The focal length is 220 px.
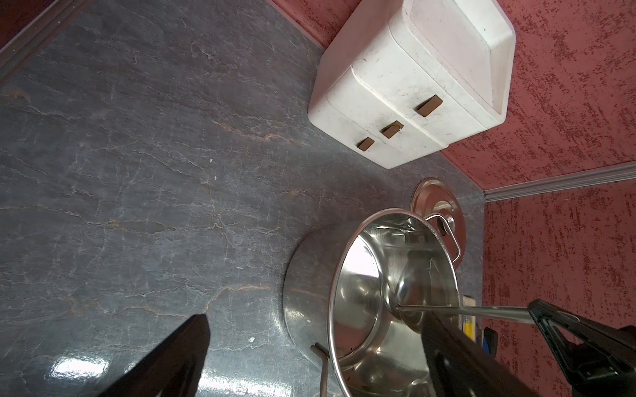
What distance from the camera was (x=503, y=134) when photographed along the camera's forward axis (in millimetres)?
639

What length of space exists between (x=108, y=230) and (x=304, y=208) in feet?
0.966

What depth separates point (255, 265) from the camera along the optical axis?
1.244 ft

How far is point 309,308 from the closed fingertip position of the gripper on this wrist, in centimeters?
22.2

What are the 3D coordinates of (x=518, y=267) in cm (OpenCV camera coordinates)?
(66.1, 21.4, 72.5)

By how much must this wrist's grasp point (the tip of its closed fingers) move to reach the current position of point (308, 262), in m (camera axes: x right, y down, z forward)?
(-0.012, 0.044, 0.246)

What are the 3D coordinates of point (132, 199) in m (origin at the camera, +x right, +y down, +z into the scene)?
(-0.256, 0.003, 0.311)

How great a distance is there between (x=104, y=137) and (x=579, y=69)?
0.856m

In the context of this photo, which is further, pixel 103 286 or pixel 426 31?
pixel 426 31

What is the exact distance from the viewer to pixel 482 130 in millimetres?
405

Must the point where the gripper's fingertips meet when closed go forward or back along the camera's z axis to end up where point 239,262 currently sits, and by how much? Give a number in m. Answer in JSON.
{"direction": "forward", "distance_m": 0.272}

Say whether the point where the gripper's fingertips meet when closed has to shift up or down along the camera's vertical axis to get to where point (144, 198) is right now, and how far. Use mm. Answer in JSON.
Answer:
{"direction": "up", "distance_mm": 48}

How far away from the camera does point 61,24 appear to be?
1.011ft

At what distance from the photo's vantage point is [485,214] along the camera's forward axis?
0.874 meters

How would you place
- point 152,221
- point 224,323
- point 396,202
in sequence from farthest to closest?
point 396,202 > point 224,323 > point 152,221

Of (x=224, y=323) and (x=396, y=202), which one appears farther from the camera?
(x=396, y=202)

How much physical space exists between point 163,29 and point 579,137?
3.169 ft

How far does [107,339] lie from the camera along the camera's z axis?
27.5cm

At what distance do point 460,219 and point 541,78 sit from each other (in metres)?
0.383

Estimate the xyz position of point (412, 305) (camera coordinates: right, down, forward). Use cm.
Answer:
(19.2, 20.2, 44.3)

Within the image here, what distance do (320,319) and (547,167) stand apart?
2.840 feet

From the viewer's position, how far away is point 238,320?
352 millimetres

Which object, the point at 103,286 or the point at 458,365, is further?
the point at 103,286

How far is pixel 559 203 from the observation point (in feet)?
2.309

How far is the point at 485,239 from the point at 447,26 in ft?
2.479

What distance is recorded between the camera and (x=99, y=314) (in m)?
0.275

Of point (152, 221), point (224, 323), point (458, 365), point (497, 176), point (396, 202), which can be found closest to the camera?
point (458, 365)
